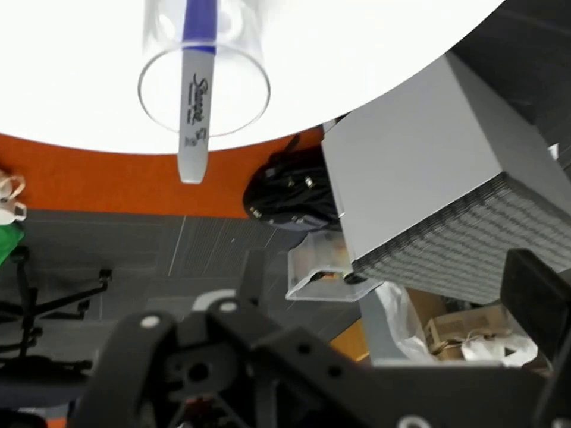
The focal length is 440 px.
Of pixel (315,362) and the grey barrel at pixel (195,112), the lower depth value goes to pixel (315,362).
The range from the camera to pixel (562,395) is 7.4 centimeters.
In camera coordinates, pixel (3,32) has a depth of 31.4 centimeters.
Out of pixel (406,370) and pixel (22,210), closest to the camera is pixel (406,370).
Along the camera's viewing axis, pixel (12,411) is 242.0 centimeters out.
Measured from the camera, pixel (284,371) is 8.7 centimeters away.
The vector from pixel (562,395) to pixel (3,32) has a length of 37.7 centimeters.
